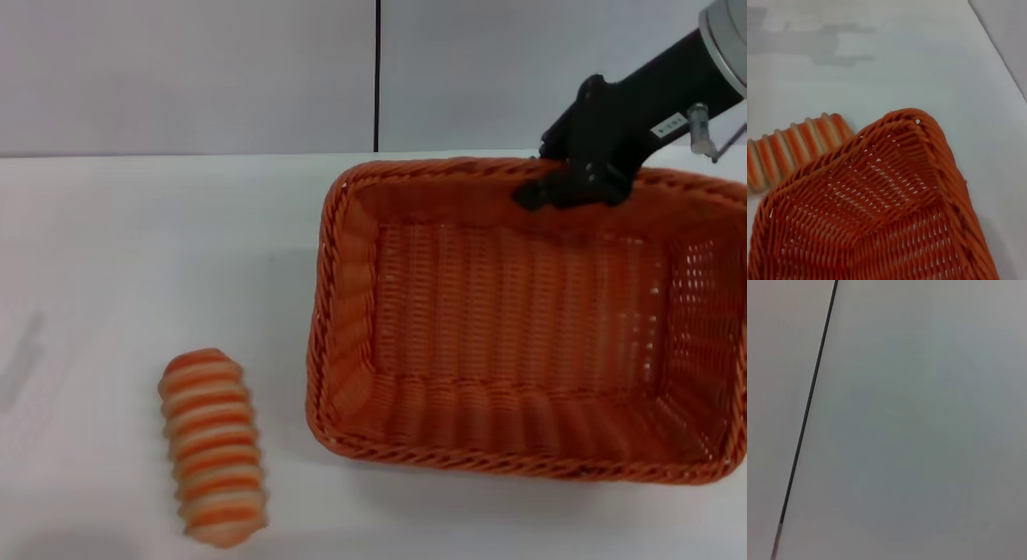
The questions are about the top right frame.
> Is the camera more than 8 inches away from the long bread at (782, 153)? Yes or no?
yes
> Is the camera more than 6 inches away from the orange basket at (874, 222)? Yes or no?
yes
> Is the camera more than 9 inches away from the point at (970, 52)? Yes or no?
yes
> Is the camera more than 10 inches away from the point at (959, 45)? Yes or no?
yes
> Is the camera more than 9.7 inches away from the point at (754, 75)? Yes or no?
yes
> Is the camera more than 9 inches away from the point at (962, 98)? Yes or no?
yes
> Say how far the long bread at (782, 153) is from the point at (962, 98). Use a full sentence.
From the long bread at (782, 153) to the point at (962, 98) it is 9.6 inches.
